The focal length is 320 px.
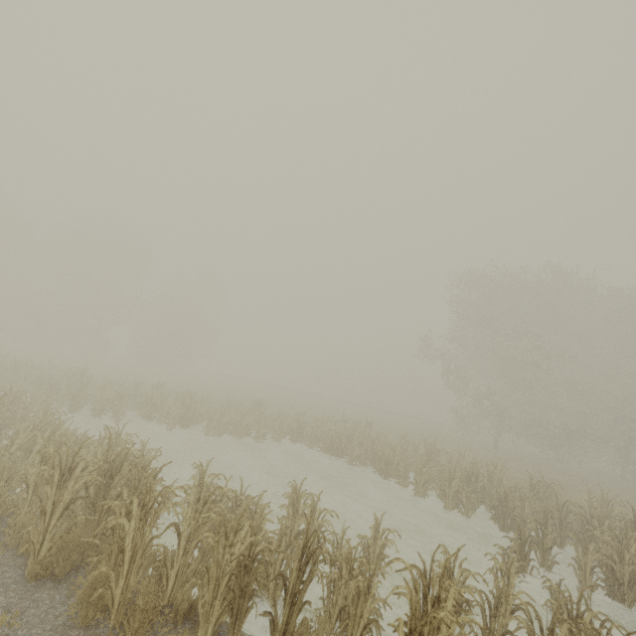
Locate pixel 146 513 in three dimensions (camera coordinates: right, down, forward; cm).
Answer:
(-249, 284, 462)

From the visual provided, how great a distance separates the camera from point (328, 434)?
17672 millimetres

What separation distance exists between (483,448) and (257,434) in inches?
822

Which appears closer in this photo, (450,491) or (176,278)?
(450,491)

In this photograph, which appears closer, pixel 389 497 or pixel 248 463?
pixel 389 497

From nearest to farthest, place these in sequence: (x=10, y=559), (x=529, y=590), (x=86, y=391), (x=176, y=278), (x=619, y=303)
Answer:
1. (x=10, y=559)
2. (x=529, y=590)
3. (x=86, y=391)
4. (x=619, y=303)
5. (x=176, y=278)

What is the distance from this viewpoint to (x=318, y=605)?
6.63 metres

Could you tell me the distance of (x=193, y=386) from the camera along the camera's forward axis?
1293 inches

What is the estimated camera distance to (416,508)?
13039mm

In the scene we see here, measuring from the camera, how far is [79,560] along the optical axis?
5.15 m

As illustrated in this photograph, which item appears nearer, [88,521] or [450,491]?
[88,521]

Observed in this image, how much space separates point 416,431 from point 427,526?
2247 cm

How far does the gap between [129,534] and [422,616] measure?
14.0 ft

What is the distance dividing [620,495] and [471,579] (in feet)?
56.9

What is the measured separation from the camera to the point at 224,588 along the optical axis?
4.47 metres

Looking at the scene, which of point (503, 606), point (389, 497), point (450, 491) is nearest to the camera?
point (503, 606)

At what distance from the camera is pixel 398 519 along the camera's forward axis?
1184 centimetres

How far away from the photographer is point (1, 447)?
809 cm

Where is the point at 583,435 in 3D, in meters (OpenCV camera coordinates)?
(20.23, 8.96, 24.20)

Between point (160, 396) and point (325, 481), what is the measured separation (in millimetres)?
9731
